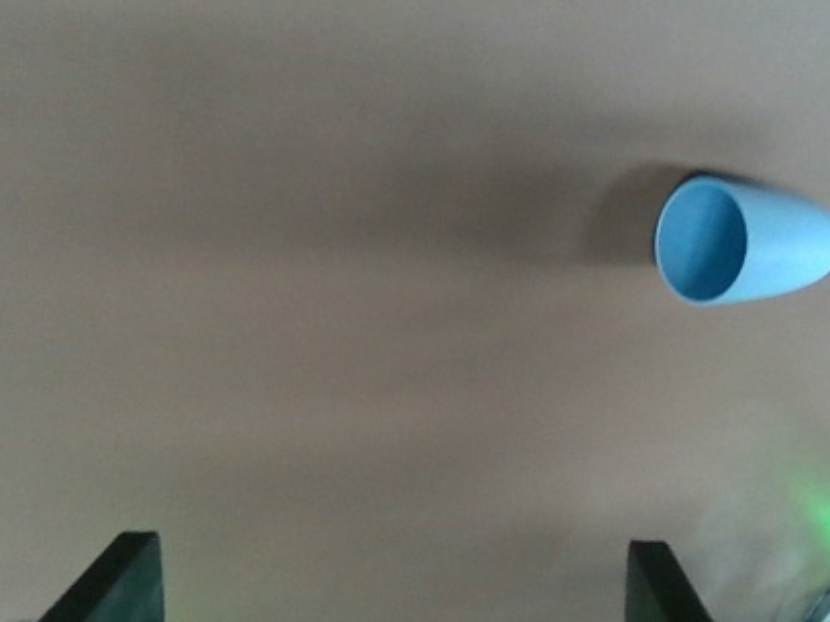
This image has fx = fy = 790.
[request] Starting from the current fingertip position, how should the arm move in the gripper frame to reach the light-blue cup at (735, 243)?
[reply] 0.196 meters right, then 0.058 meters up, then 0.349 meters forward
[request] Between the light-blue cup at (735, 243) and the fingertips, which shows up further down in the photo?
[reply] the fingertips
